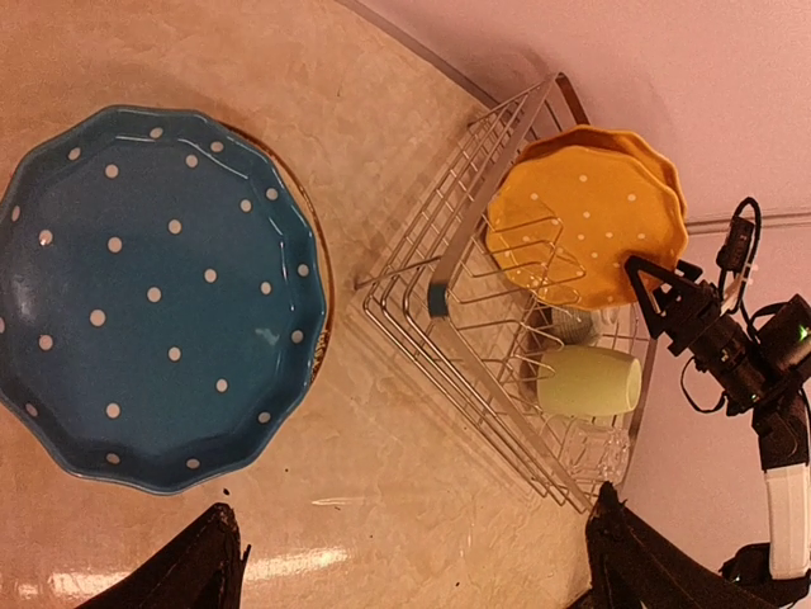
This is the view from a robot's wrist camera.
Prompt: Is a small rightward camera yaw a good way to centre the pale green mug?
a. no
b. yes
Response: b.

Prompt: Which of the gripper's sides, right or left, faces the pale green mug from the wrist camera's view?
a. left
b. right
Response: b.

